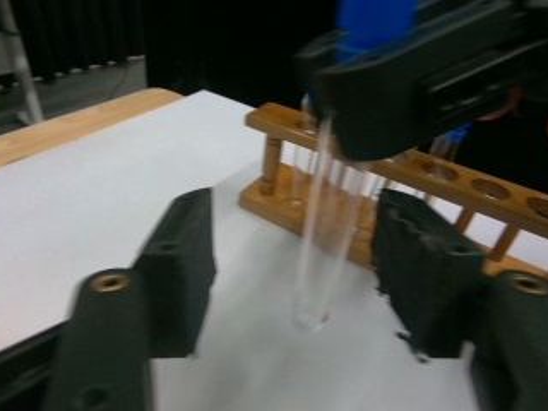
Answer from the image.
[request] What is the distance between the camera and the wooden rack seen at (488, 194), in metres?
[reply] 0.232 metres.
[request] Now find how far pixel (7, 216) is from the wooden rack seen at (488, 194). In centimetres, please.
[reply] 34.2 centimetres.
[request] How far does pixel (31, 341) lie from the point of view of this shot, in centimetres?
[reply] 6.3 centimetres.
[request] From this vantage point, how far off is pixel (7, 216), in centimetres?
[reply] 27.9 centimetres.
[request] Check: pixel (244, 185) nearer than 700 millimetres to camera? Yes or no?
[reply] Yes.
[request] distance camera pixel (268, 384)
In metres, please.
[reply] 0.202 metres.
